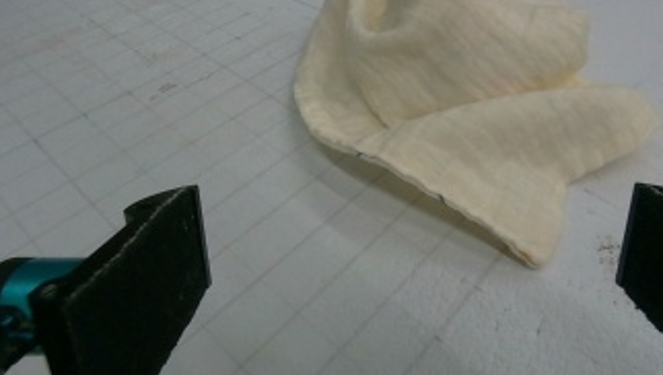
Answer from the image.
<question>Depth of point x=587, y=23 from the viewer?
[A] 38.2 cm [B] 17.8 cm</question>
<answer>[B]</answer>
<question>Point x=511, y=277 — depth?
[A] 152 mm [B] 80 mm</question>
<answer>[A]</answer>
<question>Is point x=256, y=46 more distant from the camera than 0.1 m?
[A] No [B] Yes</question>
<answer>[B]</answer>
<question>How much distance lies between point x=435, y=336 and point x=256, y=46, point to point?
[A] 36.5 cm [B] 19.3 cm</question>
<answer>[B]</answer>
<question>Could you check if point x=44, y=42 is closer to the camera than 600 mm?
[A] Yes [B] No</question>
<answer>[A]</answer>
